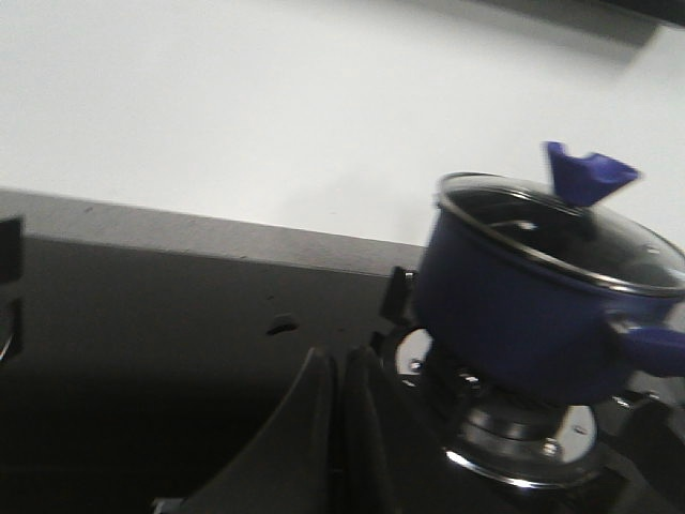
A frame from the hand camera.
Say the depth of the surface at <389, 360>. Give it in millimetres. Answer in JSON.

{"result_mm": 418}

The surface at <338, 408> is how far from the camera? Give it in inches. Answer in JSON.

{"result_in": 4.0}

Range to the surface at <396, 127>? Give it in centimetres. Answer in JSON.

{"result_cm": 57.8}

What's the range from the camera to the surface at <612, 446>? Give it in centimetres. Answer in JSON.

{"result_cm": 39.1}

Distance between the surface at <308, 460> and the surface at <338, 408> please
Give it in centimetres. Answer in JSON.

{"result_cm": 3.3}

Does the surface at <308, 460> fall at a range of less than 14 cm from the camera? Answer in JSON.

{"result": true}

